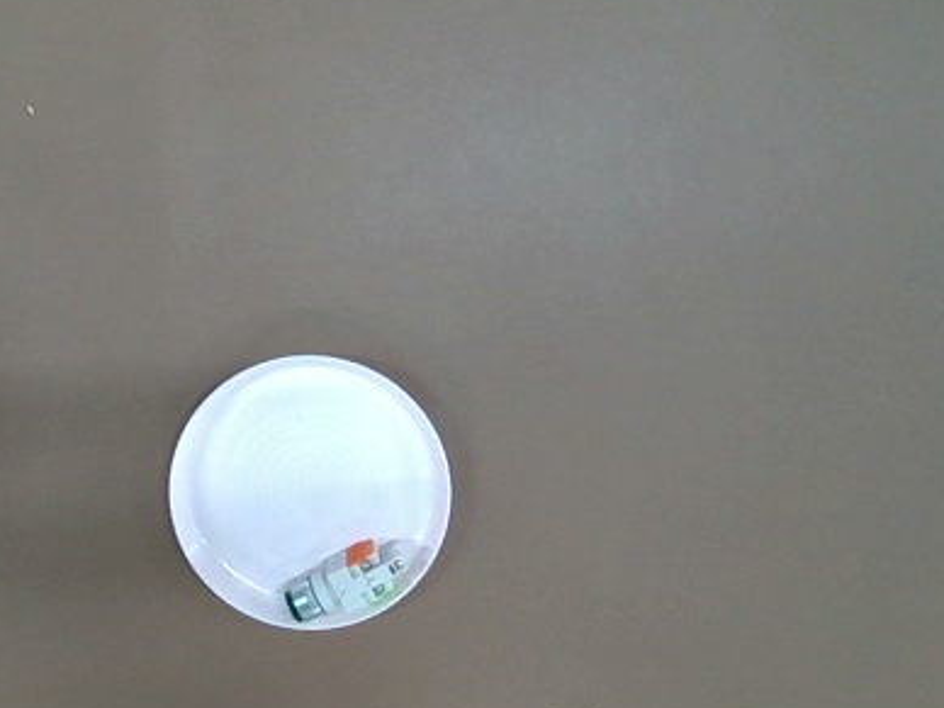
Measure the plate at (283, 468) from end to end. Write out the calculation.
Actual span ≈ 18.6 cm
Edge pixels: (169, 493), (451, 493)
Span in the image = 451 - 169 = 282 px
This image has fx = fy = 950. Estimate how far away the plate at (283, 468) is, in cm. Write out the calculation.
Depth = focal length × actual span / span in the image = 950 × 18.6 / 282 = 62.7 cm
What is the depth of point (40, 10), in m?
0.595
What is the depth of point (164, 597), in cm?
64.9
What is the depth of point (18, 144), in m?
0.607
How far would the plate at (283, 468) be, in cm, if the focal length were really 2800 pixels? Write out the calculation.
Depth = focal length × actual span / span in the image = 2800 × 18.6 / 282 = 184.7 cm
